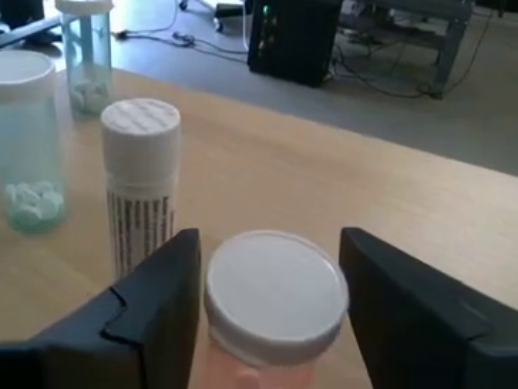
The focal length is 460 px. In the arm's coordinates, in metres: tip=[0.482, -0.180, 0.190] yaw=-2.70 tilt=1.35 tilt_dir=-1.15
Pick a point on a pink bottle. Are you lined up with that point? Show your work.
Pink bottle: at (268, 317)
Going straight down, the gripper lands at: (259, 368)
Error right in the image: about -0.006 m
Error up in the image: about -0.030 m, after correcting for the viewing angle (in raw pixels, the point is above the landing spot)
Image right, in the arm's axes = (cos(yaw), sin(yaw)) = (cos(-2.70), sin(-2.70)) = (-0.904, -0.427)
Image up, in the arm's axes = (-sin(yaw), cos(yaw)) = (0.427, -0.904)
Move = error right * image right + error up * image up = -0.006 * (-0.904, -0.427) + (-0.030) * (0.427, -0.904) = (-0.007, 0.030) m
New position = tip + move = (0.482, -0.180) + (-0.007, 0.030) = (0.475, -0.150) m
Distance to move = sqrt((-0.007)^2 + 0.030^2) = 0.031 m
Lined up (within 0.02 m)? 0.031 >= 0.02, so no
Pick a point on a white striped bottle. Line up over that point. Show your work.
White striped bottle: at (141, 181)
Going straight down, the gripper lands at: (259, 368)
Error right in the image: about -0.033 m
Error up in the image: about 0.007 m
Image right, in the arm's axes = (cos(yaw), sin(yaw)) = (cos(-2.70), sin(-2.70)) = (-0.904, -0.427)
Image up, in the arm's axes = (-sin(yaw), cos(yaw)) = (0.427, -0.904)
Move = error right * image right + error up * image up = -0.033 * (-0.904, -0.427) + 0.007 * (0.427, -0.904) = (0.033, 0.008) m
New position = tip + move = (0.482, -0.180) + (0.033, 0.008) = (0.515, -0.172) m
Distance to move = sqrt(0.033^2 + 0.008^2) = 0.034 m
Lined up before the move (within 0.02 m)? 0.034 >= 0.02, so no
